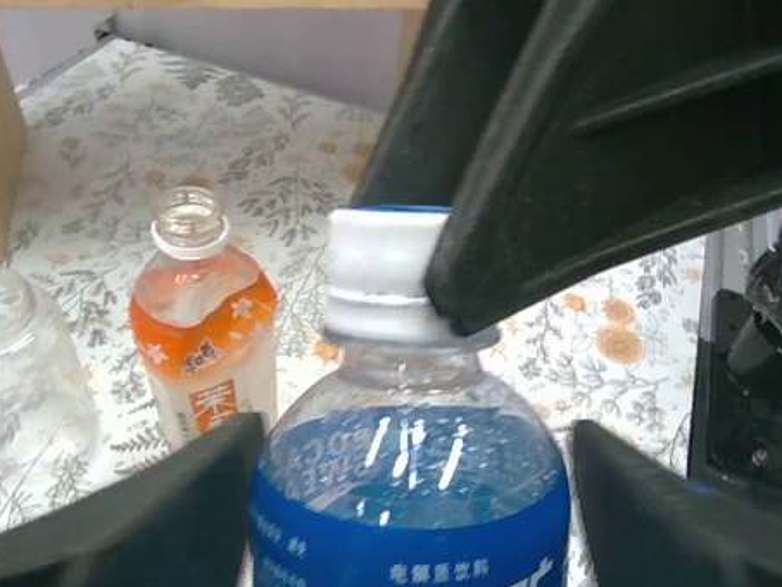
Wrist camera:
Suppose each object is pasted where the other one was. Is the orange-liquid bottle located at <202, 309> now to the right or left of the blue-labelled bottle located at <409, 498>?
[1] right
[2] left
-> [1] right
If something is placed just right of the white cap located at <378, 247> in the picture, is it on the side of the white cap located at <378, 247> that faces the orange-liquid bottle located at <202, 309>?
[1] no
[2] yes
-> [1] no
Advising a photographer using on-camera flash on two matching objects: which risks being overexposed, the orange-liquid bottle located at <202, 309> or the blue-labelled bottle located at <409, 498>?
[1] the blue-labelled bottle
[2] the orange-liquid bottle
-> [1] the blue-labelled bottle
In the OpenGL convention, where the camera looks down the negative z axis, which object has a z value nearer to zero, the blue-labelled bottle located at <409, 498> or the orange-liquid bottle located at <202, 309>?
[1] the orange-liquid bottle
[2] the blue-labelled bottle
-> [2] the blue-labelled bottle
